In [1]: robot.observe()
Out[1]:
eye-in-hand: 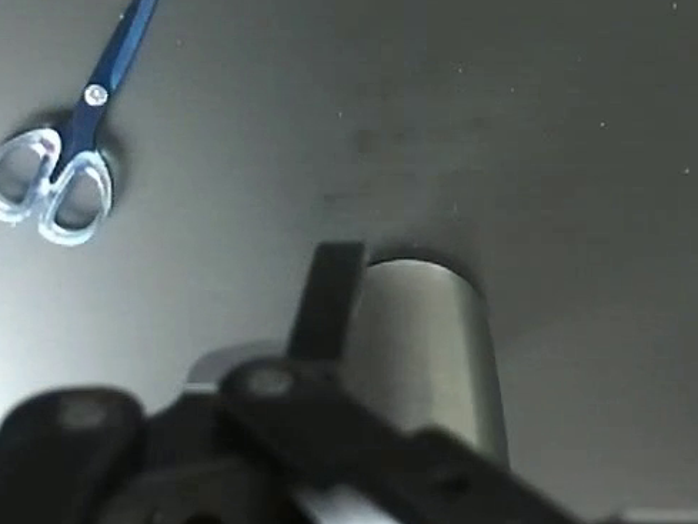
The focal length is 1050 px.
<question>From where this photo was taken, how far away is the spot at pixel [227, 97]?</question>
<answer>53.1 cm</answer>
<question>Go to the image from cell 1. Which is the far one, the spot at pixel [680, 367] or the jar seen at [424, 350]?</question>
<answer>The spot at pixel [680, 367]</answer>
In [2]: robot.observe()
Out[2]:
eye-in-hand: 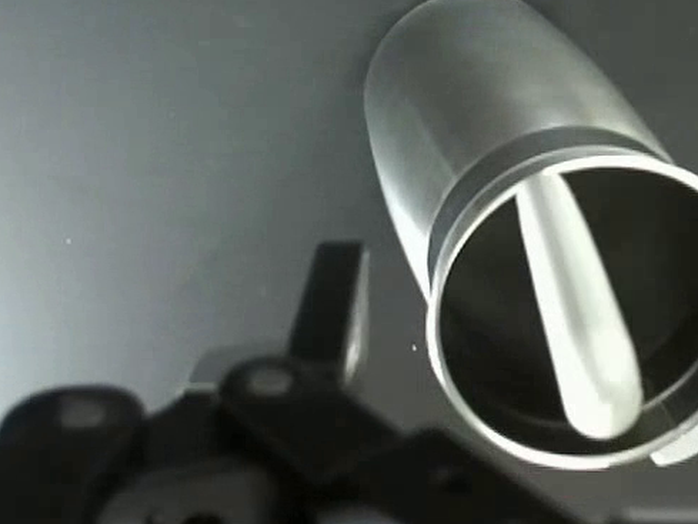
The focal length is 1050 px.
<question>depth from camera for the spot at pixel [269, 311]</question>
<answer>50.6 cm</answer>
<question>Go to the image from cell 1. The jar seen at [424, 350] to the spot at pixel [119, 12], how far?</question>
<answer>22.4 cm</answer>
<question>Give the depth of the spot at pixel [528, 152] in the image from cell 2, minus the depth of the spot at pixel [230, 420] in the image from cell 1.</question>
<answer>16.3 cm</answer>
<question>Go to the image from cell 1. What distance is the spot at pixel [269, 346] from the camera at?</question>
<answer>60.2 cm</answer>
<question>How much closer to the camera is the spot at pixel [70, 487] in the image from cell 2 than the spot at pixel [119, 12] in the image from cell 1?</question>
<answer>40.7 cm</answer>
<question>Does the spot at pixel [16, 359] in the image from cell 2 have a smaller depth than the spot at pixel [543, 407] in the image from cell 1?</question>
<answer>Yes</answer>
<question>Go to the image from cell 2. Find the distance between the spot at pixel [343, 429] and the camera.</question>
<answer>10.8 cm</answer>
